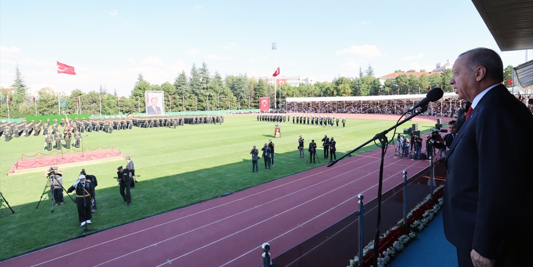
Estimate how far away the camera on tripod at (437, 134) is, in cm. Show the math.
Edges: (430, 136), (441, 136)
Physical size ≈ 18.7 cm
Size in pixels = 441 - 430 = 11 px
Focal length ≈ 290 px
Distance from the camera = focal length * physical size / size in pixels = 290 * 18.7 / 11 = 493.0 cm
